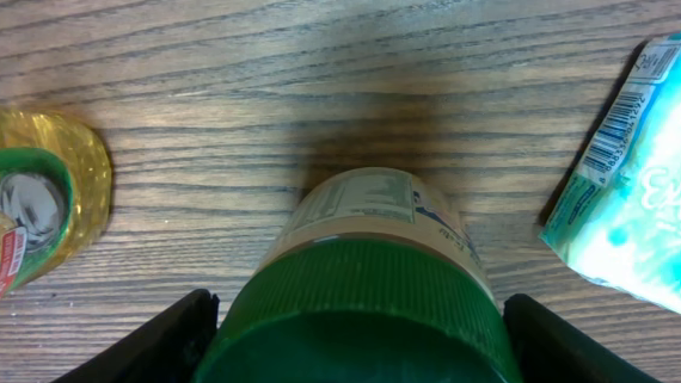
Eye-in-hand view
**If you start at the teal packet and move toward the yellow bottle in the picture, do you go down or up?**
up

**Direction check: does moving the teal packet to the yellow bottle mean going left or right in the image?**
left

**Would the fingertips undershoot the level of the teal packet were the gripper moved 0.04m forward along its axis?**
no

